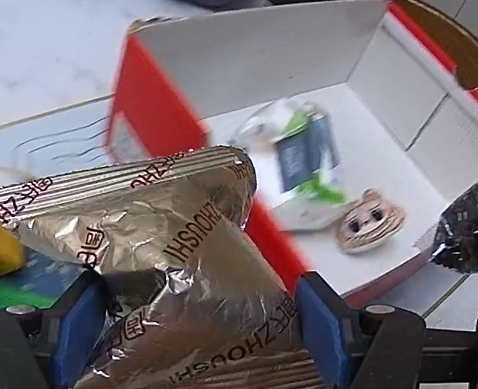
Question: Estimate the camera's range to the crinkled silver foil snack packet located at (162,250).
Answer: approx. 131 millimetres

Question: What depth would a depth sensor at the camera report for the point at (319,318)?
Answer: approx. 123 millimetres

Question: How far would I have to move to get from the point at (205,138) to the crinkled silver foil snack packet located at (162,250) in a straight line?
Answer: approx. 177 millimetres

Question: Tell me the distance between the point at (413,124) and the point at (104,56).
Answer: approx. 303 millimetres

Question: Quick sanity check: the point at (104,56) more than 850 millimetres out from the camera?
Answer: no

Question: distance from camera to the point at (50,74)?
Answer: approx. 442 millimetres

Question: In this picture, how far from the camera is the point at (37,100)?
Answer: approx. 419 millimetres

